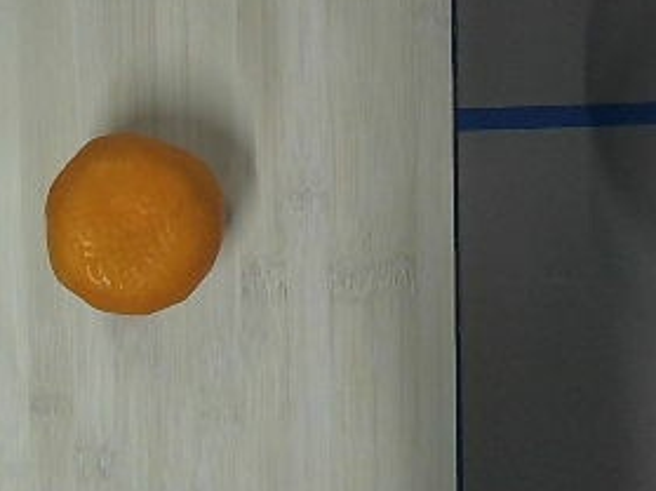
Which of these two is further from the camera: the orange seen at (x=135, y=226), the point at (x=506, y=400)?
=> the point at (x=506, y=400)
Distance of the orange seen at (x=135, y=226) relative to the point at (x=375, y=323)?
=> approx. 12.6 centimetres
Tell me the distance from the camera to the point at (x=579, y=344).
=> approx. 49.8 centimetres
